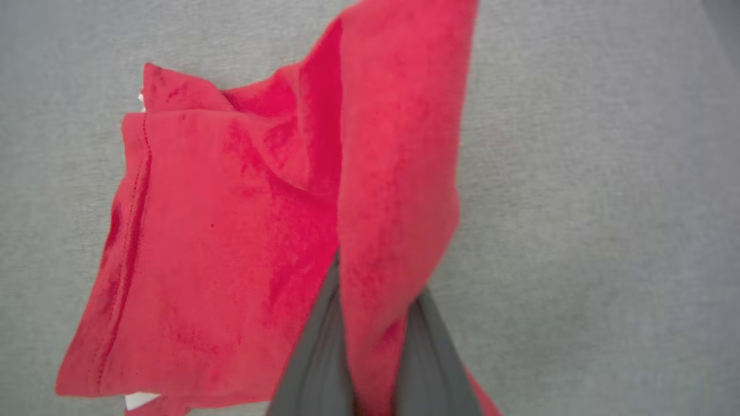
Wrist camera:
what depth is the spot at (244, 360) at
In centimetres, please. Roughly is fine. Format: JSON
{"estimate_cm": 14}

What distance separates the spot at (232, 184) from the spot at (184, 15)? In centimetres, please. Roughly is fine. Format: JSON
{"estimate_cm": 15}

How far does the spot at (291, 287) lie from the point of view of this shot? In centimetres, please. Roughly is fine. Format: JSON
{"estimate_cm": 15}

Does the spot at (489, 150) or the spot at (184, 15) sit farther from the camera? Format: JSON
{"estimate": "spot at (184, 15)"}

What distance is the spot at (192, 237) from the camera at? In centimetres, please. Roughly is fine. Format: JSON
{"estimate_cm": 16}

